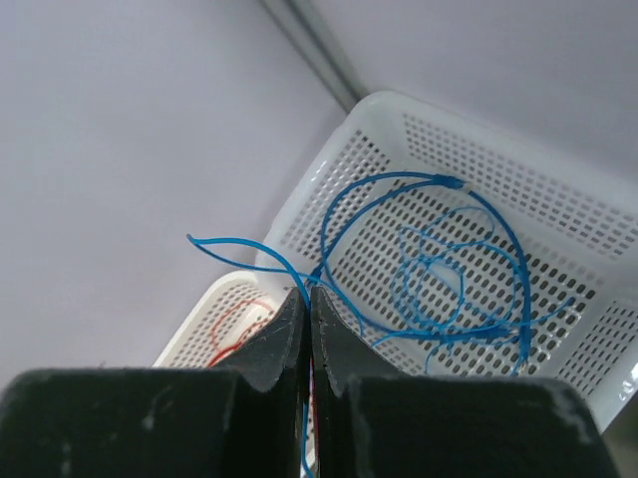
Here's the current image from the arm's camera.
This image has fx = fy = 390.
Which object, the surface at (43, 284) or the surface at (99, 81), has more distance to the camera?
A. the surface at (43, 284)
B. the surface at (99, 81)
A. the surface at (43, 284)
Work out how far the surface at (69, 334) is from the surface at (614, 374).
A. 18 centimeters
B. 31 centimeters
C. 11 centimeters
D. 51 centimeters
D. 51 centimeters
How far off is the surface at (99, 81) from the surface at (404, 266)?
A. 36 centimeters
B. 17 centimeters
A. 36 centimeters
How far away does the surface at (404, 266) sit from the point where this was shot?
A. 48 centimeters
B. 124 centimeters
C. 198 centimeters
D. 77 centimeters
A. 48 centimeters
